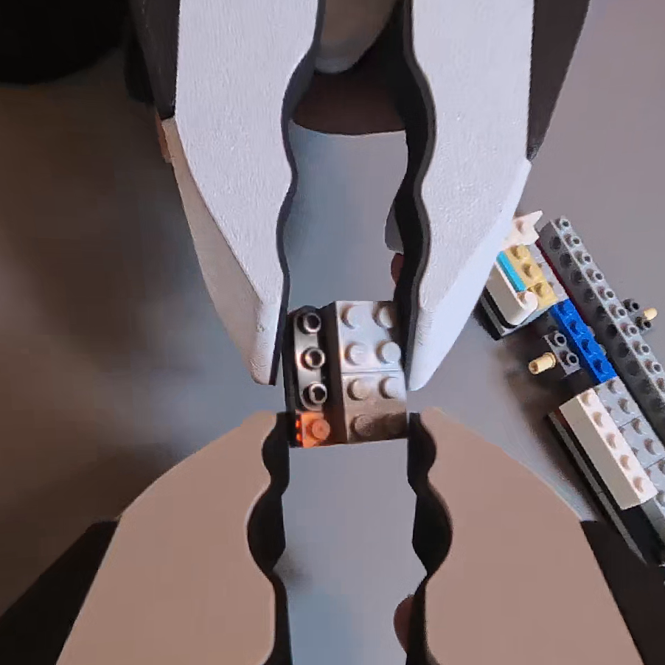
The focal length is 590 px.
Prompt: Estimate the real-world distance between the spot at (x=91, y=18) and the spot at (x=147, y=228).
1: 6.3 inches 2: 3.0 inches 3: 1.4 inches 4: 13.3 inches
Response: 2

Prompt: I need to know if the spot at (x=247, y=131) is closer than 3 inches to the camera.
1: Yes 2: No
Response: 2

Prompt: Tell me the distance from the viewpoint to the spot at (x=481, y=468).
1: 4.1 inches 2: 2.8 inches
Response: 1

Prompt: The spot at (x=147, y=228) or the spot at (x=551, y=87): which one is nearer the camera?
1: the spot at (x=551, y=87) 2: the spot at (x=147, y=228)
Response: 1

Prompt: Of the spot at (x=91, y=18) and the spot at (x=330, y=34), which sits deeper in the scene?
1: the spot at (x=330, y=34) 2: the spot at (x=91, y=18)
Response: 2

